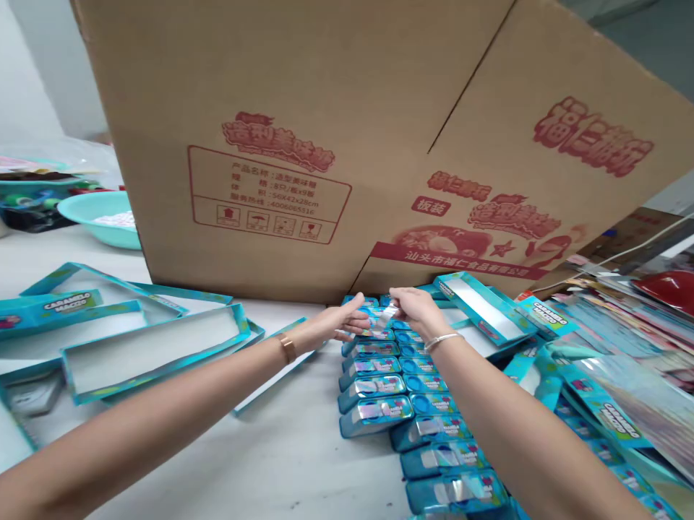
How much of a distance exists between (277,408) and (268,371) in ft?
0.508

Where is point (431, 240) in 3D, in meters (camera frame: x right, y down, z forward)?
(0.185, -0.056, 0.481)

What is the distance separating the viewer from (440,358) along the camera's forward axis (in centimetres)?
28.2

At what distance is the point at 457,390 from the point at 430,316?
0.371ft

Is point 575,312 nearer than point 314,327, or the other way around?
point 314,327

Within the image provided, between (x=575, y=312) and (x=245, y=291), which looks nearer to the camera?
(x=245, y=291)

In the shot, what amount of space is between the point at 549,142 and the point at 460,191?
16.0cm

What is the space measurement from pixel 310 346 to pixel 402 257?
1.001 feet

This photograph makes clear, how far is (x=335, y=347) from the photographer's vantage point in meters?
0.494

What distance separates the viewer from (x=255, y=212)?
400 millimetres

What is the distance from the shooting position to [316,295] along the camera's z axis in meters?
0.575

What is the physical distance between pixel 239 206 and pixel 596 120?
0.597m

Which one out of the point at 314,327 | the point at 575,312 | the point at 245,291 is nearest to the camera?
the point at 314,327

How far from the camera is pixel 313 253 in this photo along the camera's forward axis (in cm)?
47.5

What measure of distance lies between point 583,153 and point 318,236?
506 millimetres

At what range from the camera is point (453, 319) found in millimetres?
533

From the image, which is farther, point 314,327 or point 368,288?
point 368,288

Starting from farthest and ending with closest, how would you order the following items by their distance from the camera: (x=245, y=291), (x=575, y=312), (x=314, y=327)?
(x=575, y=312) → (x=245, y=291) → (x=314, y=327)

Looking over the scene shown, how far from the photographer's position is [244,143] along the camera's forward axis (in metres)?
0.321

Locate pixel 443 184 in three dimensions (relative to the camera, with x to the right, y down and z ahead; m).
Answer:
(0.171, -0.175, 0.386)

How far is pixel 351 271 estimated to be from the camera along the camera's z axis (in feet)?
1.755

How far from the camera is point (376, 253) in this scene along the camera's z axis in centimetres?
49.0

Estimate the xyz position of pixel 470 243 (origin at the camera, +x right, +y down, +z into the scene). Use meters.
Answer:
(0.285, -0.051, 0.501)
